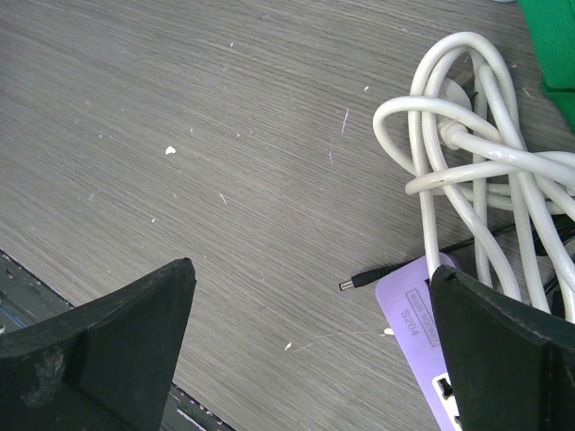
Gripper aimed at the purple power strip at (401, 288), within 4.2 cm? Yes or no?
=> No
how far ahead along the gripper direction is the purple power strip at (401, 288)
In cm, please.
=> ~3.9 cm
